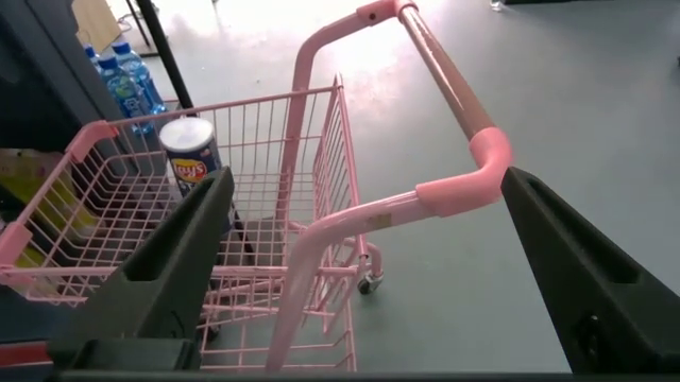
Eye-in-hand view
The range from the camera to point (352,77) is 2.05m.
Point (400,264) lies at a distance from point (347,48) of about 1.63m.
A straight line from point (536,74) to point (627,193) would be 0.95m long.
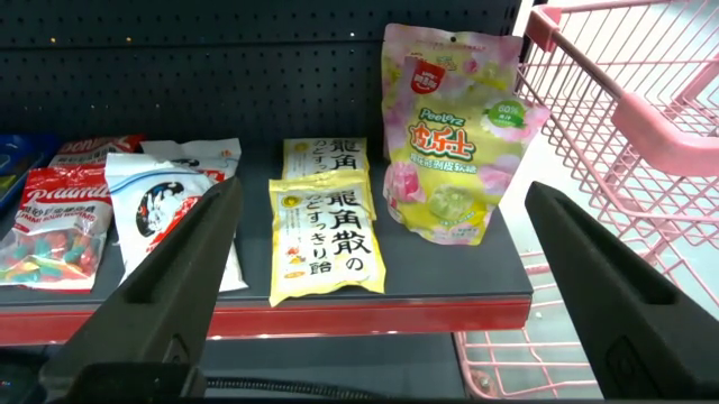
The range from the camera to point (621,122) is 0.30m.
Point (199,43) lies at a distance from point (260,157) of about 0.17m.
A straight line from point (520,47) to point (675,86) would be 0.33m long.
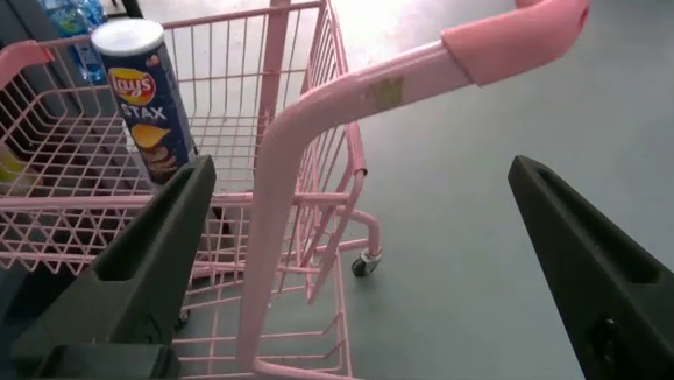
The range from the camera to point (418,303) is 0.99m.
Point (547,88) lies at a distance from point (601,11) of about 0.93m.
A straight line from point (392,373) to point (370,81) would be 0.84m long.
